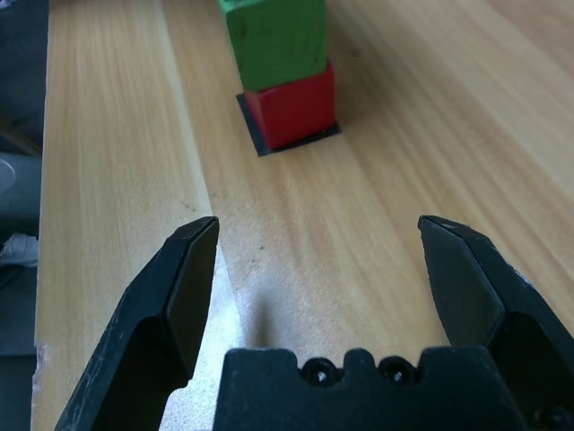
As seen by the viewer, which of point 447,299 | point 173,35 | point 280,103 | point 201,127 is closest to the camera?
point 447,299

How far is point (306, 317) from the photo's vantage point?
0.148m

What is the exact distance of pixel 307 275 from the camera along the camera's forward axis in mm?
157

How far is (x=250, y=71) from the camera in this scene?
153 millimetres

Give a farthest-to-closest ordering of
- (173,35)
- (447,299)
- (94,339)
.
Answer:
1. (173,35)
2. (94,339)
3. (447,299)

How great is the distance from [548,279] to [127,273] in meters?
0.185

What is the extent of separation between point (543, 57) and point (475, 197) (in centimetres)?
11.6

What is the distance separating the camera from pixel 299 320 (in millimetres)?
148

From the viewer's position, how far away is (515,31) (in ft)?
0.742

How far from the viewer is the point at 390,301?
14.8cm

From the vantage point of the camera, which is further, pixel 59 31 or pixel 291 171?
pixel 59 31

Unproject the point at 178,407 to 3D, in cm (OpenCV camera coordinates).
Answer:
(-4.0, 7.4, 13.5)

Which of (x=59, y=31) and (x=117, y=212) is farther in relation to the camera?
(x=59, y=31)

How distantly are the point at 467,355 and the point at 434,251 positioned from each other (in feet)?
0.170

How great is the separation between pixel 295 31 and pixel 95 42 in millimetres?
194

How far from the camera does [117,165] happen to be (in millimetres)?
200

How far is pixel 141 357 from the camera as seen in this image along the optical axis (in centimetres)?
7.5

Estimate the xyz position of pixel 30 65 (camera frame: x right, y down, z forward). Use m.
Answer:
(-1.111, -0.661, 1.549)

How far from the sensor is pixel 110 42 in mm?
260

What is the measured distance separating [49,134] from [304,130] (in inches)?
6.24

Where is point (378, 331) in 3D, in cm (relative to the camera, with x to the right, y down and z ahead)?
(3.9, 4.7, 14.2)

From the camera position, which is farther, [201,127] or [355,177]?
[201,127]

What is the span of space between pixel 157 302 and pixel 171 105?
0.565ft
